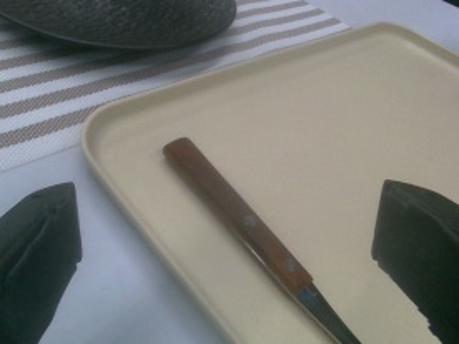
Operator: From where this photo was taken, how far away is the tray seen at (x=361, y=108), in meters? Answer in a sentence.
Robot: The range from the camera to the tray seen at (x=361, y=108) is 0.278 meters.
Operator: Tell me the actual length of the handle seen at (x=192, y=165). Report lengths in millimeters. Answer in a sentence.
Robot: In real life, the handle seen at (x=192, y=165) is about 98 millimeters long.
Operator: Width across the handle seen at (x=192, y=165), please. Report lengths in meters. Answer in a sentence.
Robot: Side to side, the width of the handle seen at (x=192, y=165) is about 0.014 meters.
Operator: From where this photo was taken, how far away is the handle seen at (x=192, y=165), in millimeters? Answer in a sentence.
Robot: The camera sees the handle seen at (x=192, y=165) at a depth of 190 millimeters.
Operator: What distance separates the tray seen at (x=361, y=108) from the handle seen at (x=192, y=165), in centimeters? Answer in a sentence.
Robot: Taking depth into account, the tray seen at (x=361, y=108) and the handle seen at (x=192, y=165) are 16.5 centimeters apart.
